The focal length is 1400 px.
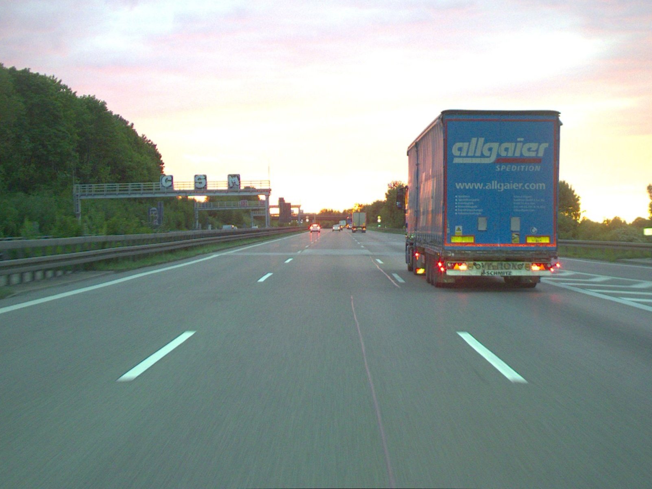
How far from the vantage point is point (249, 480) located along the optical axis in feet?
27.2

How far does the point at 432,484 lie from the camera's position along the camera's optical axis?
8.09 metres

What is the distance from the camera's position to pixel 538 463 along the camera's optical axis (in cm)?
884

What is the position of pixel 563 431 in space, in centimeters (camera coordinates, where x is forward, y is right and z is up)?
(1017, 173, -136)

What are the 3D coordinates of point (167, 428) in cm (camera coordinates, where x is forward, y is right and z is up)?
(1025, -116, -134)

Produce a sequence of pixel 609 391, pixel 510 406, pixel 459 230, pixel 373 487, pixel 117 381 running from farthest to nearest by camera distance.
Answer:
pixel 459 230 > pixel 117 381 > pixel 609 391 > pixel 510 406 > pixel 373 487

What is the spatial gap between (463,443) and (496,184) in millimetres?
20294

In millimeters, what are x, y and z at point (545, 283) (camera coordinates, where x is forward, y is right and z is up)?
(32403, 5093, -902)

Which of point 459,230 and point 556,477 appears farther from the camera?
point 459,230

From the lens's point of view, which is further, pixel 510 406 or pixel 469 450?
pixel 510 406

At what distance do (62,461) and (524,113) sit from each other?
861 inches

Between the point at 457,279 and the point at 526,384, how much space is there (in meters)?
18.9

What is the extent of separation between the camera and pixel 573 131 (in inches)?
1157

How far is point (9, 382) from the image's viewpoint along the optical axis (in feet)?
43.3

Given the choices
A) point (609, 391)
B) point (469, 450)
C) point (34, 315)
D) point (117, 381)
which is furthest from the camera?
point (34, 315)

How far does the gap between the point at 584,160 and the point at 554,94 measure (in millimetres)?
1537

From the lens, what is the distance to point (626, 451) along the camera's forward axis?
9.26 meters

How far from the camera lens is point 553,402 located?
465 inches

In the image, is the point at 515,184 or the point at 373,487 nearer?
the point at 373,487

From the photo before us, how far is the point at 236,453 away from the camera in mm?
9298

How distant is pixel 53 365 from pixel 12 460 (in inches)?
229

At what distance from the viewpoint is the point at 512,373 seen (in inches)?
553

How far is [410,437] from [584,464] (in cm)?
151
